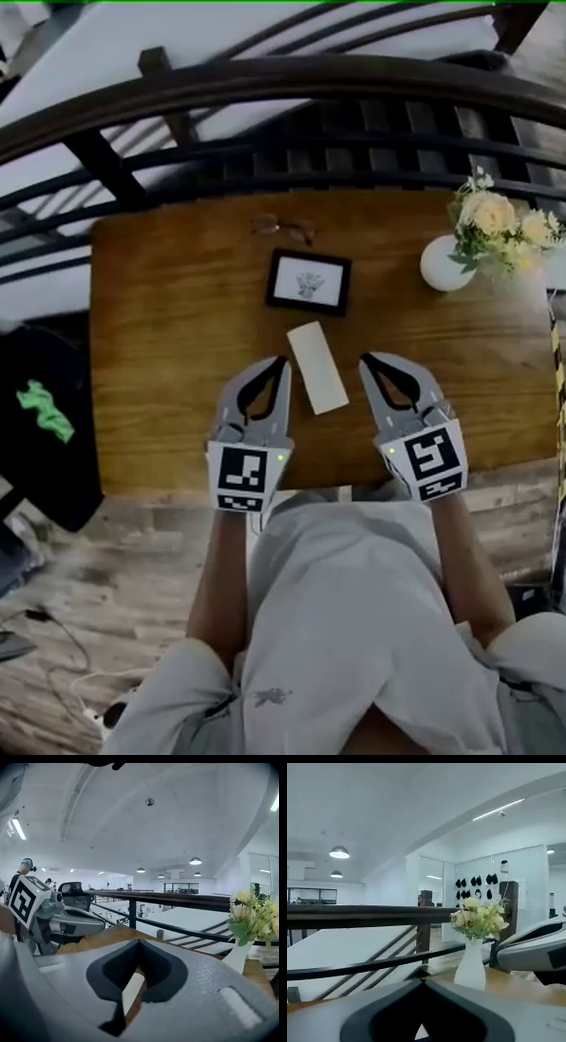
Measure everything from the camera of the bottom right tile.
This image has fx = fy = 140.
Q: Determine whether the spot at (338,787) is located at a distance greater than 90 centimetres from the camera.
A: Yep.
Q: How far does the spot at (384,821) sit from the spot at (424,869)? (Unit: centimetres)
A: 165.2 centimetres.
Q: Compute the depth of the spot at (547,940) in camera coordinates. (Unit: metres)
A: 0.115 metres.
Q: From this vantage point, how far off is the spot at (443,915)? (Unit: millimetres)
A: 680 millimetres.
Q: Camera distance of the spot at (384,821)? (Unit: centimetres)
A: 336.9 centimetres.
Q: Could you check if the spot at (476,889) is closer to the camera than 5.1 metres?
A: Yep.
